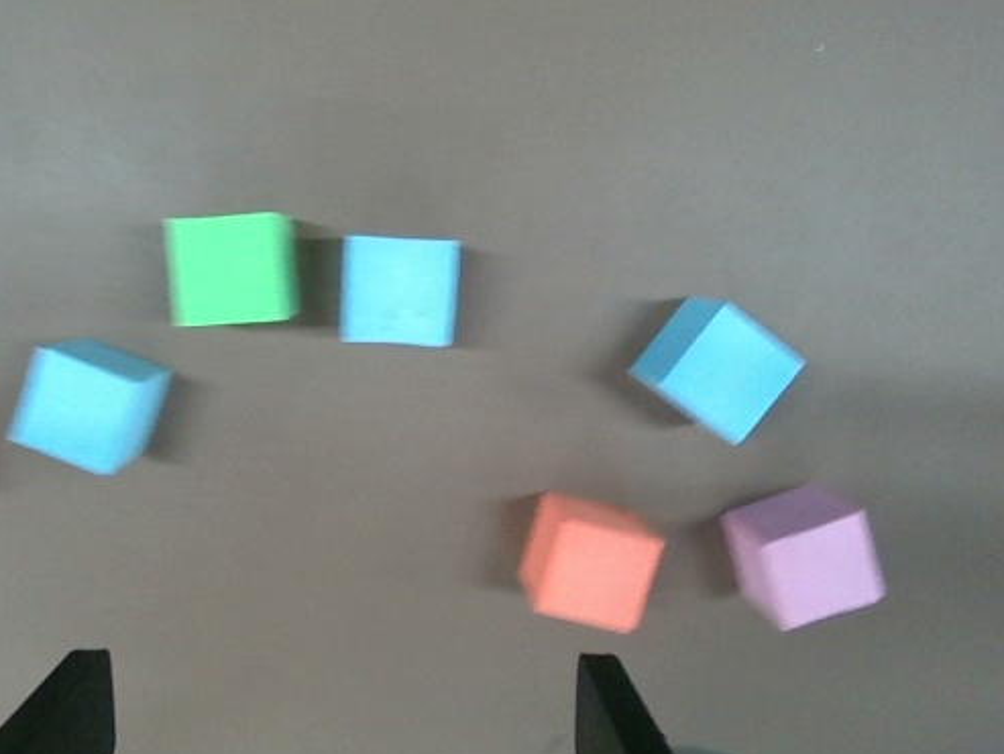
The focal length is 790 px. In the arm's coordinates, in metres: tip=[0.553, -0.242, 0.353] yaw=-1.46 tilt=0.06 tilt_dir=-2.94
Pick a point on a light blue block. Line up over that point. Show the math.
Light blue block: at (398, 280)
Where the gripper would land: (375, 413)
Gap right in the picture: about 0.016 m
Gap up in the picture: about 0.087 m
Picture right, in the arm's axes = (cos(yaw), sin(yaw)) = (cos(-1.46), sin(-1.46)) = (0.111, -0.994)
Picture up, in the arm's axes = (-sin(yaw), cos(yaw)) = (0.994, 0.111)
Move = gap right * picture right + gap up * picture up = 0.016 * (0.111, -0.994) + 0.087 * (0.994, 0.111) = (0.088, -0.006) m
New position = tip + move = (0.553, -0.242) + (0.088, -0.006) = (0.641, -0.248) m
Distance to move = sqrt(0.088^2 + (-0.006)^2) = 0.088 m
Lined up before moving (within 0.02 m)? 0.088 >= 0.02, so no
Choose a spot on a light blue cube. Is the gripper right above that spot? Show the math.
Light blue cube: at (90, 400)
Where the gripper would land: (375, 413)
Gap right in the picture: about -0.164 m
Gap up in the picture: about 0.021 m
Picture right, in the arm's axes = (cos(yaw), sin(yaw)) = (cos(-1.46), sin(-1.46)) = (0.111, -0.994)
Picture up, in the arm's axes = (-sin(yaw), cos(yaw)) = (0.994, 0.111)
Move = gap right * picture right + gap up * picture up = -0.164 * (0.111, -0.994) + 0.021 * (0.994, 0.111) = (0.003, 0.165) m
New position = tip + move = (0.553, -0.242) + (0.003, 0.165) = (0.556, -0.077) m
Distance to move = sqrt(0.003^2 + 0.165^2) = 0.165 m
Lined up (within 0.02 m)? 0.165 >= 0.02, so no
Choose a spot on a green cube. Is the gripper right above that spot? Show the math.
Green cube: at (231, 259)
Where the gripper would land: (375, 413)
Gap right in the picture: about -0.077 m
Gap up in the picture: about 0.100 m
Picture right, in the arm's axes = (cos(yaw), sin(yaw)) = (cos(-1.46), sin(-1.46)) = (0.111, -0.994)
Picture up, in the arm's axes = (-sin(yaw), cos(yaw)) = (0.994, 0.111)
Move = gap right * picture right + gap up * picture up = -0.077 * (0.111, -0.994) + 0.100 * (0.994, 0.111) = (0.091, 0.088) m
New position = tip + move = (0.553, -0.242) + (0.091, 0.088) = (0.644, -0.154) m
Distance to move = sqrt(0.091^2 + 0.088^2) = 0.127 m
Lined up (within 0.02 m)? 0.127 >= 0.02, so no
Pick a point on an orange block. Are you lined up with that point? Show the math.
Orange block: at (593, 555)
Where the gripper would land: (375, 413)
Gap right in the picture: about 0.131 m
Gap up in the picture: about -0.079 m
Picture right, in the arm's axes = (cos(yaw), sin(yaw)) = (cos(-1.46), sin(-1.46)) = (0.111, -0.994)
Picture up, in the arm's axes = (-sin(yaw), cos(yaw)) = (0.994, 0.111)
Move = gap right * picture right + gap up * picture up = 0.131 * (0.111, -0.994) + (-0.079) * (0.994, 0.111) = (-0.064, -0.139) m
New position = tip + move = (0.553, -0.242) + (-0.064, -0.139) = (0.489, -0.381) m
Distance to move = sqrt((-0.064)^2 + (-0.139)^2) = 0.153 m
Lined up (within 0.02 m)? 0.153 >= 0.02, so no
